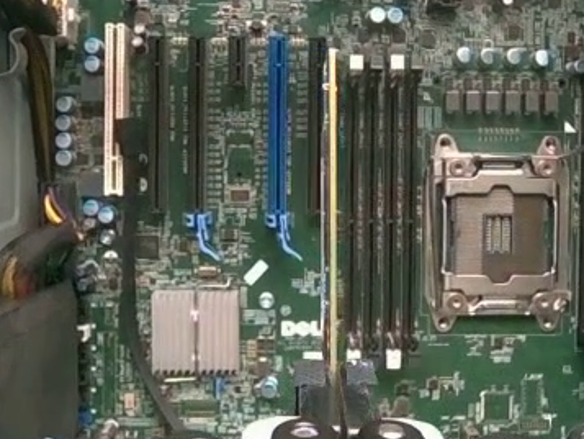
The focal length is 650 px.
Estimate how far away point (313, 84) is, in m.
0.328
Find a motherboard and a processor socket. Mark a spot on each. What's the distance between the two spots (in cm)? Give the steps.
Motherboard: at (365, 190), depth ≈ 33.6 cm
Processor socket: at (499, 215), depth ≈ 33.8 cm
Offset in the image plane ≈ 7.2 cm
Depth offset = 33.8 - 33.6 = 0.2 cm
Total distance = √(offset in the image plane² + depth offset²) = √(7.2² + 0.2²) = 7.2 cm
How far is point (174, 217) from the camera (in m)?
0.337
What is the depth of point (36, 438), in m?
0.255
